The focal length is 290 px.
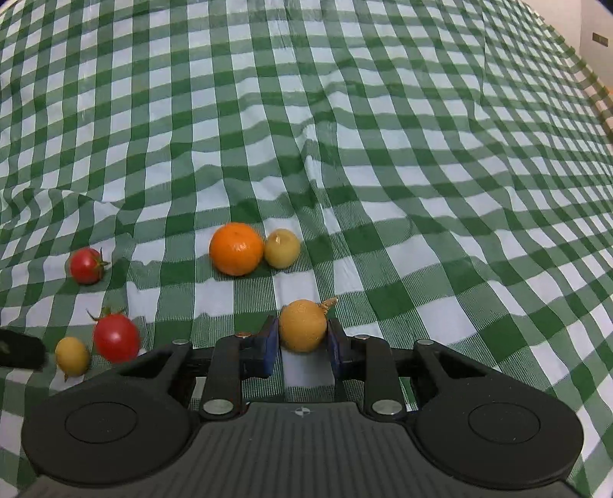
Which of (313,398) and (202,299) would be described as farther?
(202,299)

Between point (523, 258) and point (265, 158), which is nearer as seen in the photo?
point (523, 258)

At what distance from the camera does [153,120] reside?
308 millimetres

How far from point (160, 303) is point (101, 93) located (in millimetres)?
350

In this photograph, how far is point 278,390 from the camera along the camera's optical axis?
0.136m

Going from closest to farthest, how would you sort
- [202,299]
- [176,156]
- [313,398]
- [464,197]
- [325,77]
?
[313,398], [202,299], [464,197], [176,156], [325,77]

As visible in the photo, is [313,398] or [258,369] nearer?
[258,369]

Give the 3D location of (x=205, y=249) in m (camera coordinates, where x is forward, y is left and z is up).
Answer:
(0.218, 0.078, 0.005)

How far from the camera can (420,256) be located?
198 millimetres

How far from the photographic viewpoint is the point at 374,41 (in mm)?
350

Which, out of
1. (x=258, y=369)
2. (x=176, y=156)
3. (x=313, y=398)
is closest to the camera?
(x=258, y=369)

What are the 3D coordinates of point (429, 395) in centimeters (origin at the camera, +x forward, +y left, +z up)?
(6.7, -3.5, -3.8)

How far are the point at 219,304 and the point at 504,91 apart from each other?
1.865ft

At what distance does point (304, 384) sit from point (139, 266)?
0.156 meters

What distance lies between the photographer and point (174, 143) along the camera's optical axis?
0.982 ft

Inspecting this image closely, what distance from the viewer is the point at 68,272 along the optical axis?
0.197 m

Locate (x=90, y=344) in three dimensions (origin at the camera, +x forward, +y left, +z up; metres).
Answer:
(0.151, 0.148, -0.062)

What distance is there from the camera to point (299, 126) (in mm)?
307

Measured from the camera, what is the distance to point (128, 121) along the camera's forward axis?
11.91 inches

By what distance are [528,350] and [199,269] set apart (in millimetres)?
234

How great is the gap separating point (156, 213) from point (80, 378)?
0.169 meters

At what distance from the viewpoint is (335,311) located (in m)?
0.173

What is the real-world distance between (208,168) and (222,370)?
254mm
